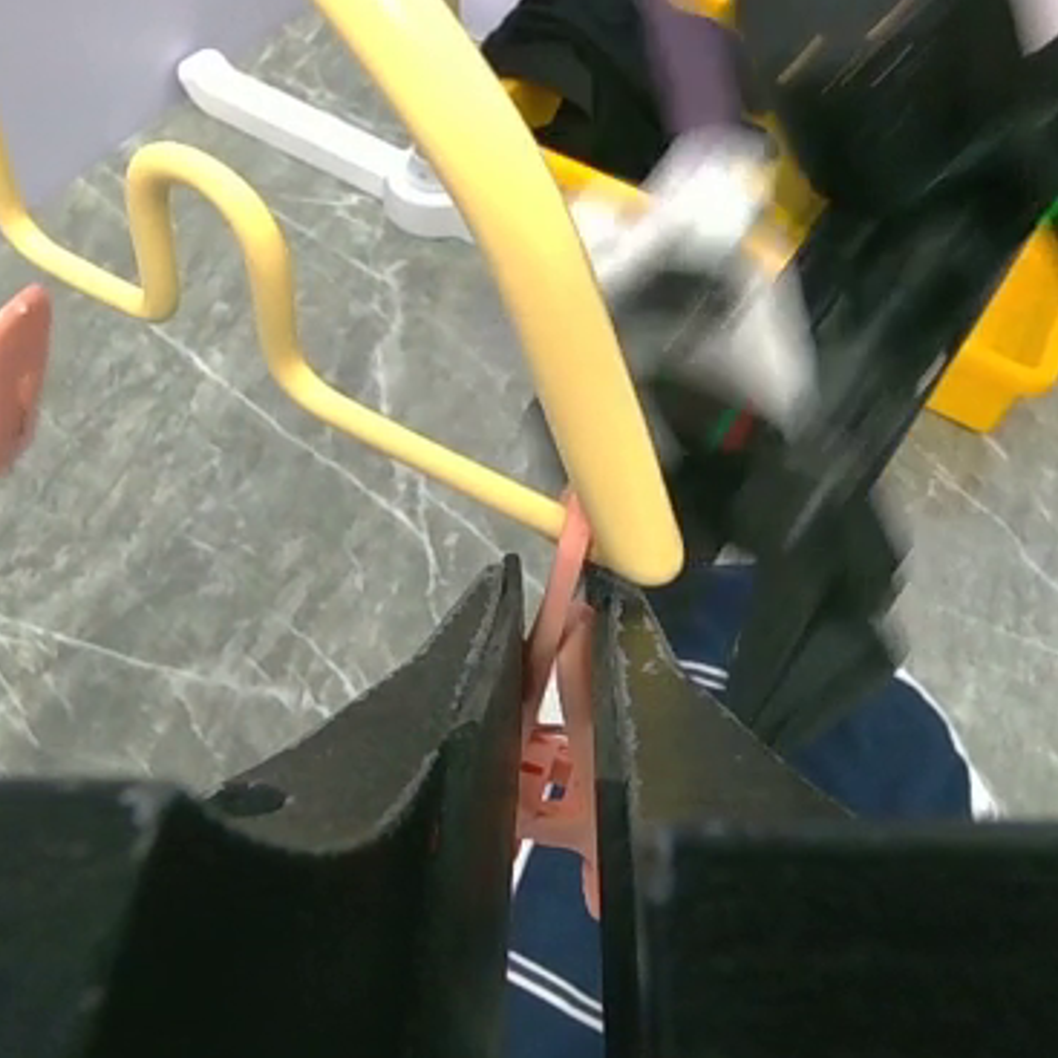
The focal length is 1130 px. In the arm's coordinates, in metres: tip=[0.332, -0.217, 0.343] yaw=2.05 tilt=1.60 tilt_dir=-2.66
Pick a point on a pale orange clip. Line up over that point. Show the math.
Pale orange clip: at (560, 629)
Where the gripper would land: (565, 597)
Offset right in the picture: about -0.001 m
Offset up in the picture: about -0.008 m
Picture right, in the arm's axes = (cos(yaw), sin(yaw)) = (cos(2.05), sin(2.05)) = (-0.461, 0.887)
Picture up, in the arm's axes = (-sin(yaw), cos(yaw)) = (-0.887, -0.461)
Move = offset right * picture right + offset up * picture up = -0.001 * (-0.461, 0.887) + (-0.008) * (-0.887, -0.461) = (0.008, 0.003) m
New position = tip + move = (0.332, -0.217) + (0.008, 0.003) = (0.340, -0.214) m
Length of the move = sqrt(0.008^2 + 0.003^2) = 0.009 m
Already lined up (within 0.02 m)? 0.009 < 0.02, so yes
